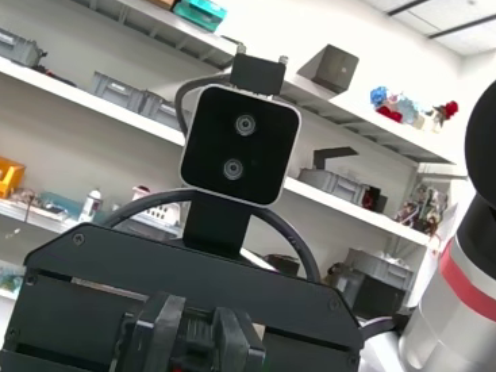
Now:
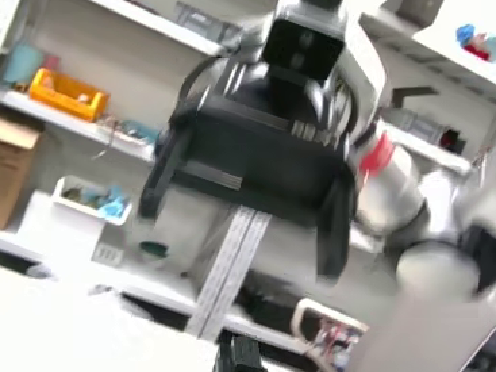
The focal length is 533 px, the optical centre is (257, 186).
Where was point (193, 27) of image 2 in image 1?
[113, 98]
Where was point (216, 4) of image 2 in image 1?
[136, 73]
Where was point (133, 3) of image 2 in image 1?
[48, 74]
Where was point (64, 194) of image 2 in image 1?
out of view
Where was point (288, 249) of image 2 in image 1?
hidden
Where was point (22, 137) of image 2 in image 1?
out of view
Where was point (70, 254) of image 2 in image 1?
out of view
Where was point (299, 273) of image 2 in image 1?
hidden
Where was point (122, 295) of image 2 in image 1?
out of view
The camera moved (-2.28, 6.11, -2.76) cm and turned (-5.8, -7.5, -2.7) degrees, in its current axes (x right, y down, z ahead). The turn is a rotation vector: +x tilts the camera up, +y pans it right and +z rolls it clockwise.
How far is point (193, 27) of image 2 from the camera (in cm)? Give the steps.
In image 1: (113, 98)
Lens distortion: small
Without the rotation = (113, 98) rotated by (5.8, 7.5, 2.7) degrees = (189, 39)
Parallax in y = 39 − 27 = 12 px
Pixels from centre = 39 − 186 = -147 px
Depth = (focal length × move down − pixels from centre × move ahead) ÷ parallax = (533 × 6.11 − (-147) × (-2.76)) ÷ 12 = (3256.63 − 405.72) ÷ 12 = 2850.91 ÷ 12 = 237.6 cm
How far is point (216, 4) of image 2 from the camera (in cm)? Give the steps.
In image 1: (136, 73)
Lens distortion: small
Without the rotation = (136, 73) rotated by (5.8, 7.5, 2.7) degrees = (212, 14)
Parallax in y = 14 − 4 = 10 px
Pixels from centre = 14 − 186 = -172 px
Depth = (focal length × move down − pixels from centre × move ahead) ÷ parallax = (533 × 6.11 − (-172) × (-2.76)) ÷ 10 = (3256.63 − 474.72) ÷ 10 = 2781.91 ÷ 10 = 278.2 cm
